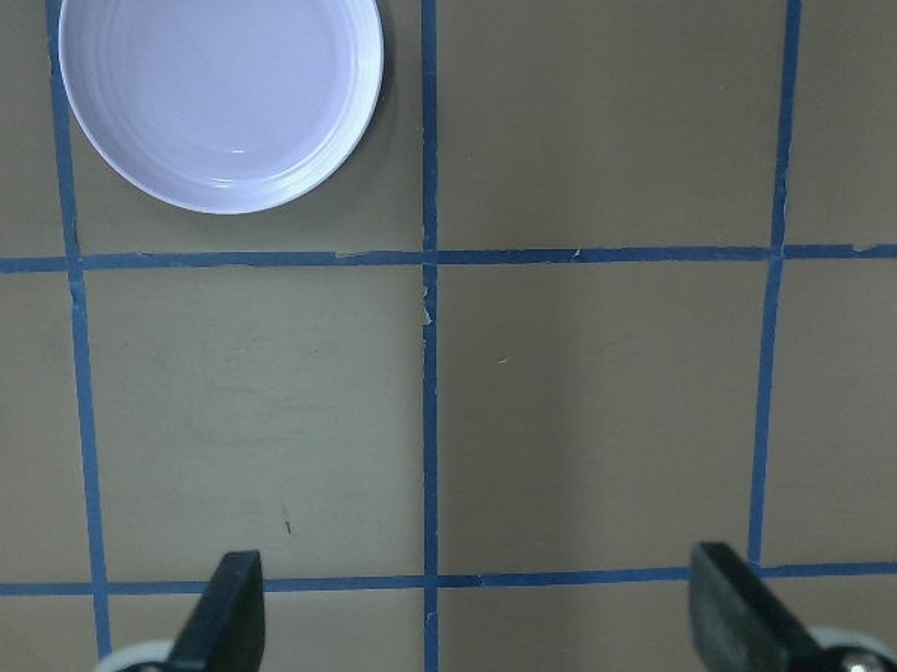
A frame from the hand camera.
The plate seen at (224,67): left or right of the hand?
Left, I think.
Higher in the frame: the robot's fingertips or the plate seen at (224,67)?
The plate seen at (224,67) is higher in the frame.
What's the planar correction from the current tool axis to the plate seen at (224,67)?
Move 142 mm left and 183 mm up.
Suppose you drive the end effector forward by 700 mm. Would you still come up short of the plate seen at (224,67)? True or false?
False.
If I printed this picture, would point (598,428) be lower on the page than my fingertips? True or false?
False.
